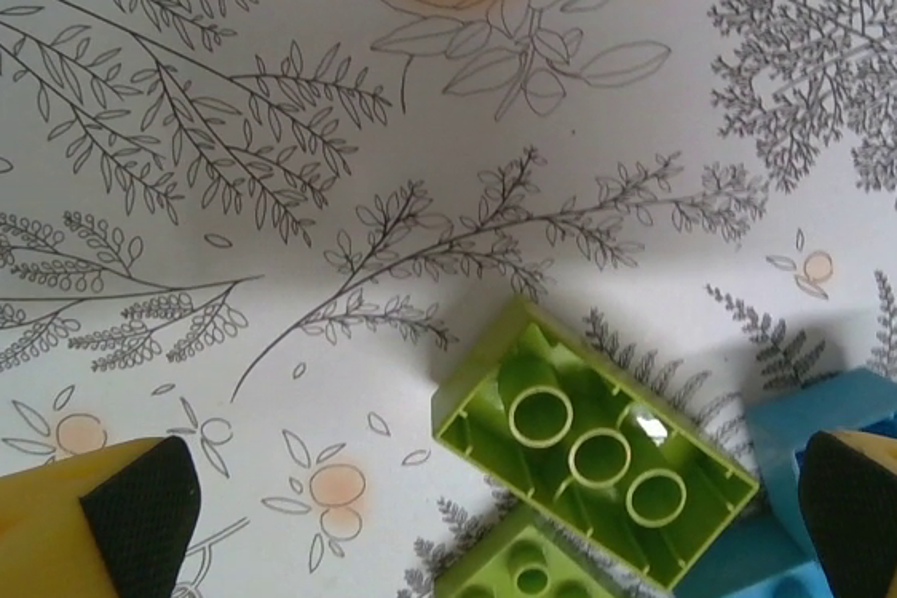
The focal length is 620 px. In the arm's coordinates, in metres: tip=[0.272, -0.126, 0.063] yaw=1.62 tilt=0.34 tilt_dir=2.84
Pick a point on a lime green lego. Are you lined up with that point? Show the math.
Lime green lego: at (537, 410)
Going straight down, the gripper lands at: (476, 387)
Offset right in the picture ≈ 0.014 m
Offset up in the picture ≈ -0.008 m
Picture right, in the arm's axes = (cos(yaw), sin(yaw)) = (cos(1.62), sin(1.62)) = (-0.049, 0.999)
Picture up, in the arm's axes = (-sin(yaw), cos(yaw)) = (-0.999, -0.049)
Move = offset right × picture right + offset up × picture up = 0.014 × (-0.049, 0.999) + (-0.008) × (-0.999, -0.049) = (0.007, 0.014) m
New position = tip + move = (0.272, -0.126) + (0.007, 0.014) = (0.279, -0.112) m
Length of the move = √(0.007² + 0.014²) = 0.016 m
Lined up (within 0.02 m)? 0.016 < 0.02, so yes
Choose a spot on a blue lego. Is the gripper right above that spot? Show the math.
Blue lego: at (856, 399)
Going straight down, the gripper lands at: (476, 387)
Offset right in the picture ≈ 0.088 m
Offset up in the picture ≈ -0.010 m
Picture right, in the arm's axes = (cos(yaw), sin(yaw)) = (cos(1.62), sin(1.62)) = (-0.049, 0.999)
Picture up, in the arm's axes = (-sin(yaw), cos(yaw)) = (-0.999, -0.049)
Move = offset right × picture right + offset up × picture up = 0.088 × (-0.049, 0.999) + (-0.010) × (-0.999, -0.049) = (0.006, 0.088) m
New position = tip + move = (0.272, -0.126) + (0.006, 0.088) = (0.278, -0.038) m
Length of the move = √(0.006² + 0.088²) = 0.088 m
Lined up (within 0.02 m)? 0.088 ≥ 0.02, so no
